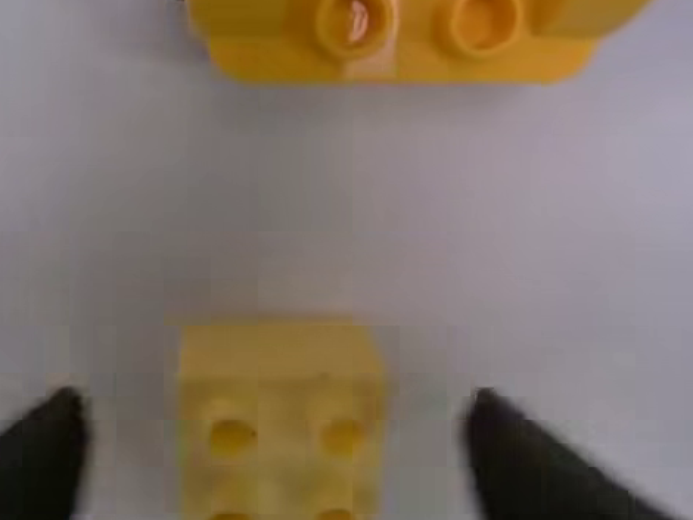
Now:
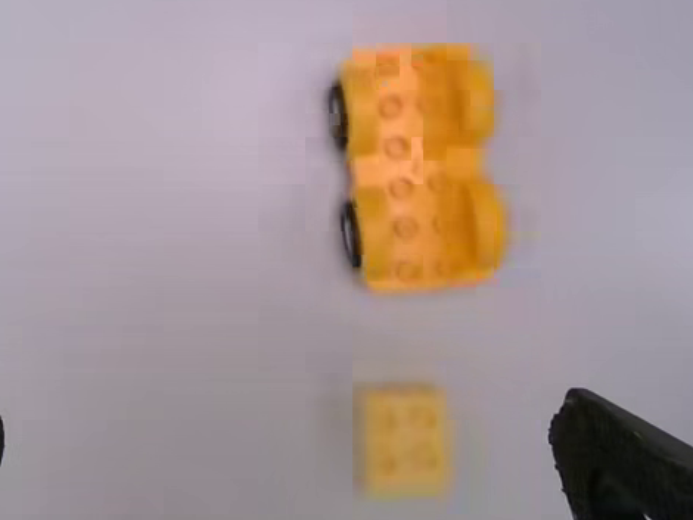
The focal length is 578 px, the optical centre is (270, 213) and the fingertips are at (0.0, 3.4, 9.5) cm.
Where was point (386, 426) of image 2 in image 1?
[222, 435]
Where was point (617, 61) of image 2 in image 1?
out of view
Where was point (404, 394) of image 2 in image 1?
[291, 337]
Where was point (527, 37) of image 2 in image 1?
out of view
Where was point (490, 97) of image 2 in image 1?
out of view
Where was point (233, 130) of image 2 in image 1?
out of view
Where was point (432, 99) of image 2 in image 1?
out of view
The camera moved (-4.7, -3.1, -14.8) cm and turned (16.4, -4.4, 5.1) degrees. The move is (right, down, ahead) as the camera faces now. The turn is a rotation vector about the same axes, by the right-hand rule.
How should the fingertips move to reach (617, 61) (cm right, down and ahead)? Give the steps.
Match in image 1: out of view, so can't triangulate
Depth by eye ≈ 24.5 cm
Right of the camera ≈ 14.9 cm
Down from the camera ≈ -6.5 cm
Offset = (right, down, depth) - fingertips = (14.9, -6.5, 24.5) - (0.0, 3.4, 9.5) = (14.9, -9.9, 15.0) cm
Is that point where the fingertips would close? no
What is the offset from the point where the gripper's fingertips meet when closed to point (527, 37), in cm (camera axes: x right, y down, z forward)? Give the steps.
Match in image 1: out of view, so can't triangulate
Depth by eye ≈ 24.4 cm
Right of the camera = (x - centre x) · depth / focal length = (527 - 270) · 24.4 / 578 = 10.8 cm
Down from the camera = (y - centre y) · depth / focal length = (37 - 213) · 24.4 / 578 = -7.4 cm
Offset = (right, down, depth) - fingertips = (10.8, -7.4, 24.4) - (0.0, 3.4, 9.5) = (10.8, -10.8, 14.9) cm
Is that point where the fingertips would close? no
